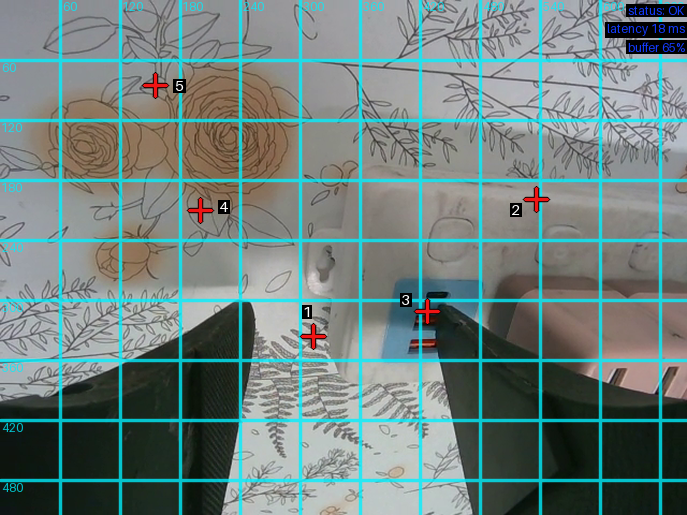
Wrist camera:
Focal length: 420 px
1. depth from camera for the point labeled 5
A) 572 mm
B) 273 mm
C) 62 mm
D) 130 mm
D
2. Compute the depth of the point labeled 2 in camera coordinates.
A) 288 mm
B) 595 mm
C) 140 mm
C
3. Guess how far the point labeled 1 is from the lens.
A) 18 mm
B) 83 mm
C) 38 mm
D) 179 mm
D
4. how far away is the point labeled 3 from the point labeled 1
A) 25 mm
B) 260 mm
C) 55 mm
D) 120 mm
C
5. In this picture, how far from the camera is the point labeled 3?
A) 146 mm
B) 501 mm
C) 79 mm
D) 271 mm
A
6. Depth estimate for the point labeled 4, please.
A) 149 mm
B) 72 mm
A
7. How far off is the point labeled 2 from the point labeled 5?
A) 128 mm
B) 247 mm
A
